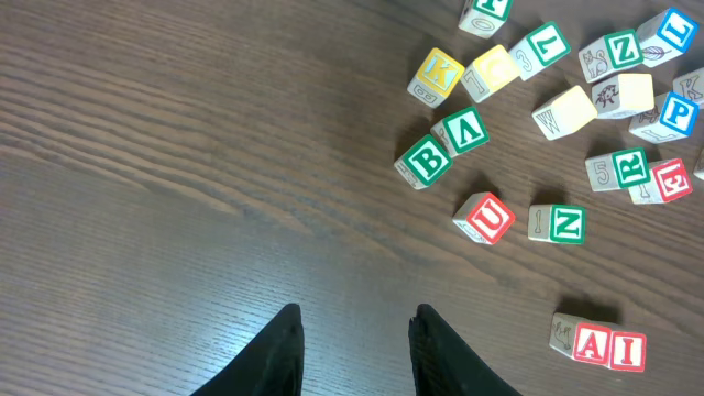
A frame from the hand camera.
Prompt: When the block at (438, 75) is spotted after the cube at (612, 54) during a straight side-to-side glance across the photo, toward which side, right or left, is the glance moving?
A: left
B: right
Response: A

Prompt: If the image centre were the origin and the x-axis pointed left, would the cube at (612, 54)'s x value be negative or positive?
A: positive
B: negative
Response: B

